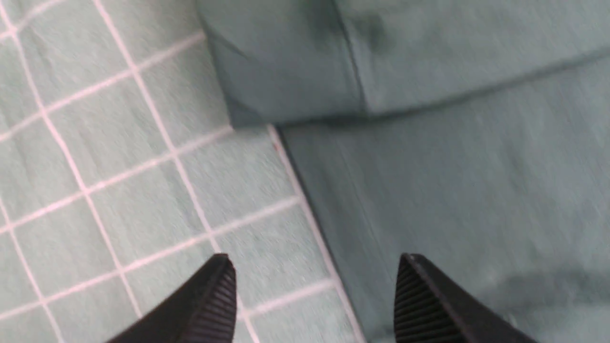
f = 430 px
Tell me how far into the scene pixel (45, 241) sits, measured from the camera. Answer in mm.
The depth is 204mm.
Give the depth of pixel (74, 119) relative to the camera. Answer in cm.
About 19.5cm.
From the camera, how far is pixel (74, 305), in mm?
Close to 205mm.
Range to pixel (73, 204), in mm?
200mm, roughly.
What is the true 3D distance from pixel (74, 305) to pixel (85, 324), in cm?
Best guess: 1.0cm.
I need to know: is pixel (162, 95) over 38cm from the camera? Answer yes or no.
No
